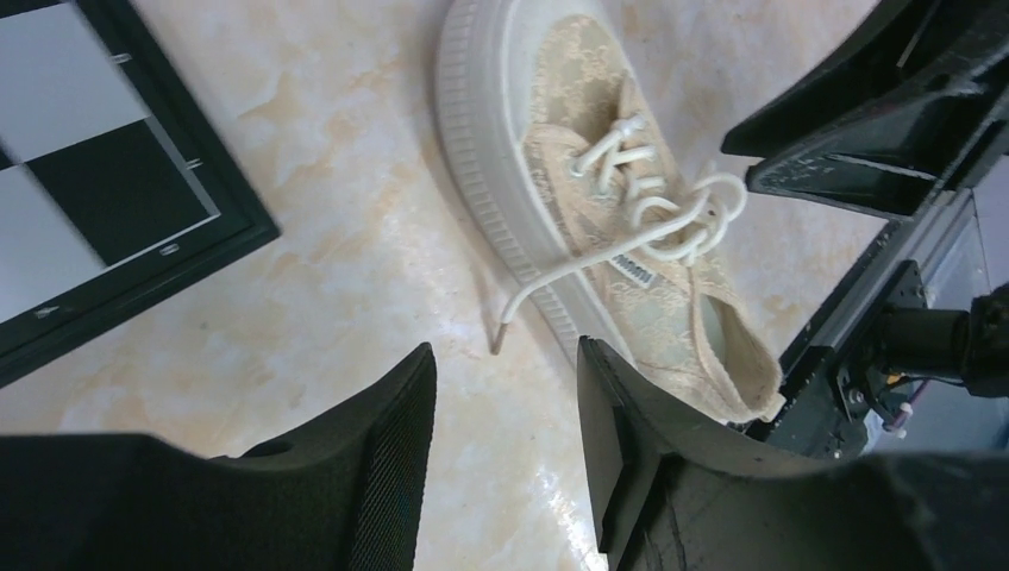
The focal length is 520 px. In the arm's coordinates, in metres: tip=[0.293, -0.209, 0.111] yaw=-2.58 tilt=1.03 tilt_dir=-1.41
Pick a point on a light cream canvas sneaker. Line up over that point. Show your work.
Light cream canvas sneaker: at (603, 232)
Where the gripper would land: (395, 335)
Offset right in the picture ~ 0.075 m
Offset up in the picture ~ 0.046 m
Picture right, in the arm's axes = (cos(yaw), sin(yaw)) = (cos(-2.58), sin(-2.58)) = (-0.846, -0.533)
Picture up, in the arm's axes = (-sin(yaw), cos(yaw)) = (0.533, -0.846)
Move = offset right * picture right + offset up * picture up = 0.075 * (-0.846, -0.533) + 0.046 * (0.533, -0.846) = (-0.039, -0.079) m
Target = tip + move = (0.293, -0.209) + (-0.039, -0.079) = (0.254, -0.288) m
Length of the move = sqrt((-0.039)**2 + (-0.079)**2) = 0.088 m
Lined up to begin with (within 0.02 m)? 0.088 >= 0.02, so no
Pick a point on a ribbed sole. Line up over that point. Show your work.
Ribbed sole: at (453, 92)
Where the gripper would land: (395, 335)
Offset right in the picture ~ 0.014 m
Offset up in the picture ~ 0.106 m
Picture right, in the arm's axes = (cos(yaw), sin(yaw)) = (cos(-2.58), sin(-2.58)) = (-0.846, -0.533)
Picture up, in the arm's axes = (-sin(yaw), cos(yaw)) = (0.533, -0.846)
Move = offset right * picture right + offset up * picture up = 0.014 * (-0.846, -0.533) + 0.106 * (0.533, -0.846) = (0.045, -0.097) m
Target = tip + move = (0.293, -0.209) + (0.045, -0.097) = (0.338, -0.306) m
Length of the move = sqrt(0.045**2 + (-0.097)**2) = 0.107 m
Lined up to begin with (within 0.02 m)? 0.107 >= 0.02, so no
